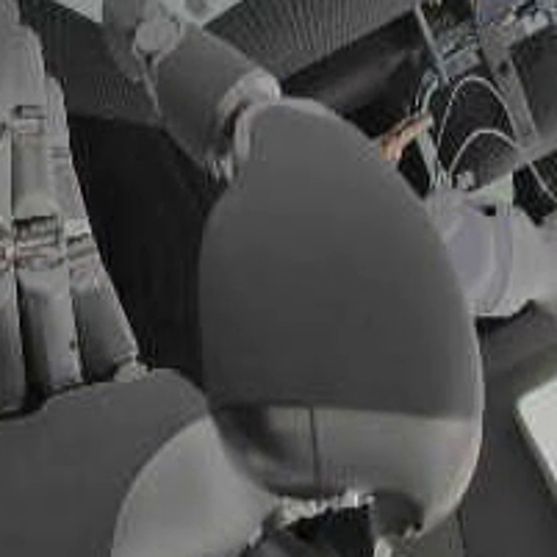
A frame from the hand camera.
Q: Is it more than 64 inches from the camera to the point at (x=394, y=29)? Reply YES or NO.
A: NO.
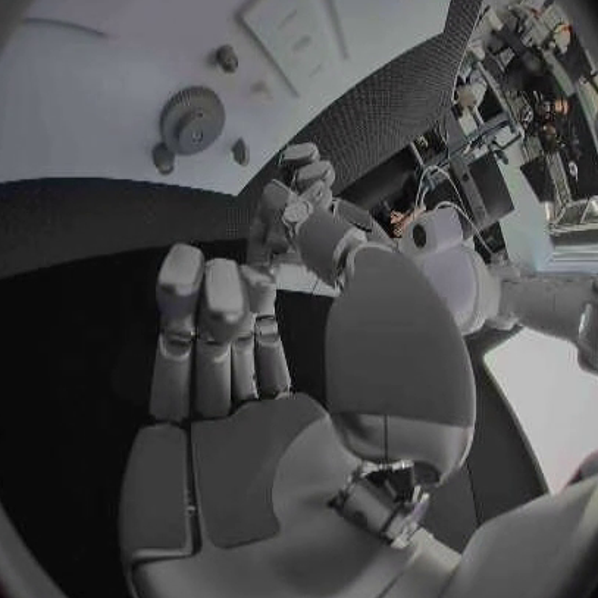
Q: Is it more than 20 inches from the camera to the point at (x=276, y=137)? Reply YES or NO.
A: NO.
